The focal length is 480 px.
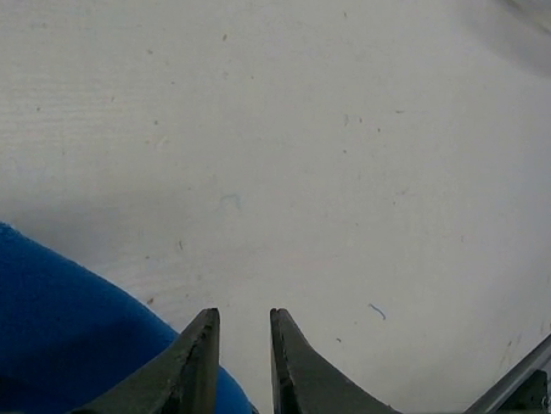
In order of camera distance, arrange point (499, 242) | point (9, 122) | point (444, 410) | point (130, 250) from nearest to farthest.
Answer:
point (9, 122), point (130, 250), point (444, 410), point (499, 242)

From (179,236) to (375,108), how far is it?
175 millimetres

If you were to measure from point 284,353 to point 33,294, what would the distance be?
0.280 feet

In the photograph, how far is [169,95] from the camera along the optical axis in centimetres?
22.0

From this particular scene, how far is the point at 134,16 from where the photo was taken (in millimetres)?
208

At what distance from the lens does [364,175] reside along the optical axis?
1.054 ft

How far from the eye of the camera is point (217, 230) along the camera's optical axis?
23.8 centimetres

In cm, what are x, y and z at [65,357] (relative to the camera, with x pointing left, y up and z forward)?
(6.8, -4.8, 14.9)

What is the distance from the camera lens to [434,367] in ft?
1.291

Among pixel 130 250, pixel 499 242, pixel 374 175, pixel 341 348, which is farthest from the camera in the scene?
pixel 499 242

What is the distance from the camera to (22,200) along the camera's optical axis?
0.579 ft

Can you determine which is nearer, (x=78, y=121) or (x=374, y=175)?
(x=78, y=121)

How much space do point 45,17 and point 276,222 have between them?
0.478 feet

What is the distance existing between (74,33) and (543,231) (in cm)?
55.5

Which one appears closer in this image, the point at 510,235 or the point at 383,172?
the point at 383,172

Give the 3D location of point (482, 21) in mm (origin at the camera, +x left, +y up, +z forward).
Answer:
(-188, 168, 440)

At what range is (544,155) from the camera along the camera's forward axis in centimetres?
55.9

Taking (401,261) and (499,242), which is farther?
(499,242)

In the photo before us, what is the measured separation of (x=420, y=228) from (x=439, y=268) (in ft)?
0.158

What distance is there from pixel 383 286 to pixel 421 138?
0.393 ft

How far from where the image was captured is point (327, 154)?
0.968 ft

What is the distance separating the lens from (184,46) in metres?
0.225

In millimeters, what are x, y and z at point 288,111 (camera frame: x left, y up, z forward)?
(-8, 54, 272)
